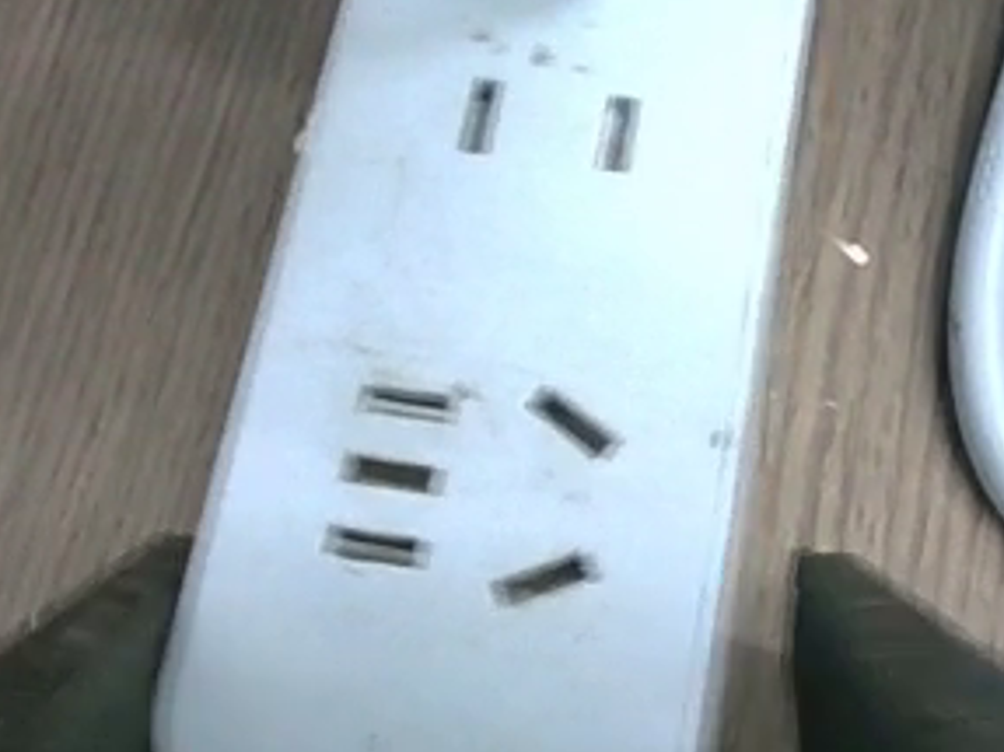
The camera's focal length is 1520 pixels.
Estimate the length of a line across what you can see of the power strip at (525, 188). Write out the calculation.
Physical size ≈ 4.3 cm
Edges: (303, 157), (777, 225)
Size in the image = sqrt((777 - 303)^2 + (225 - 157)^2) = 479 px
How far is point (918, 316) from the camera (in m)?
0.174
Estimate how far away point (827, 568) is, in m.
0.146
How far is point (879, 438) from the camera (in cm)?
16.9
